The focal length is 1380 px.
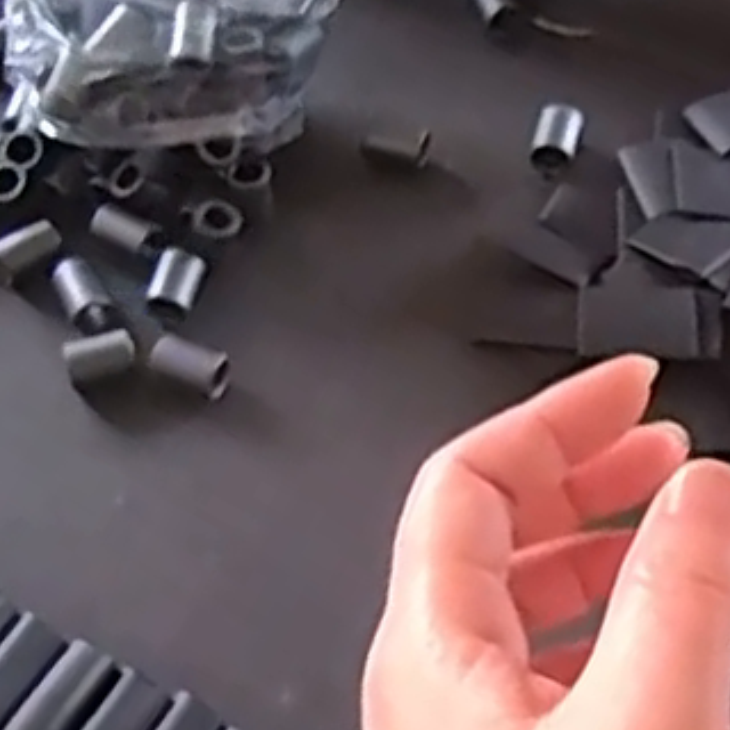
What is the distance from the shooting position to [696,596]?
8.83 inches

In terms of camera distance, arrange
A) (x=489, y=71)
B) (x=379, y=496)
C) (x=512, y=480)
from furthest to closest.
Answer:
(x=489, y=71) > (x=379, y=496) > (x=512, y=480)

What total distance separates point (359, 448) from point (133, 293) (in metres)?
0.094

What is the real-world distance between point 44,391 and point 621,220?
183 mm

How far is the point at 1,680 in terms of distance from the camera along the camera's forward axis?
13.24 inches

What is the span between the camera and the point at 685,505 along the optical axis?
0.790 feet

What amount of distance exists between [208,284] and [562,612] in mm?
172

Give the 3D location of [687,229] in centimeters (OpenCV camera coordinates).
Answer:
(9.6, -4.1, 42.0)

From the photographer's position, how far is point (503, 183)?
44.7cm

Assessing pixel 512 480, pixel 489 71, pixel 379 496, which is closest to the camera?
pixel 512 480

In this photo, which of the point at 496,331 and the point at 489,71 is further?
the point at 489,71

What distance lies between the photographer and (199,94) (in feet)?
1.354

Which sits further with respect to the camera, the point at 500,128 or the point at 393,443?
the point at 500,128

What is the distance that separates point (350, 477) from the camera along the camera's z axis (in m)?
0.385

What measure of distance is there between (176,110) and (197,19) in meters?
0.029

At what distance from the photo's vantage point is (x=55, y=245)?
0.423 m

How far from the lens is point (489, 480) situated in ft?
0.862

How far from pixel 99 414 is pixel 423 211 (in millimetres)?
122

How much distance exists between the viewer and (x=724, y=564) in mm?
230

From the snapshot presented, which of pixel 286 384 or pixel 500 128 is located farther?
pixel 500 128

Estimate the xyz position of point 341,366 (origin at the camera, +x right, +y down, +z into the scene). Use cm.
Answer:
(-0.7, 0.0, 40.8)

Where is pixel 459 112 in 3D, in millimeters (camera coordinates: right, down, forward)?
(32, -86, 469)

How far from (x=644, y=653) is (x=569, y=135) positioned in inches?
10.23
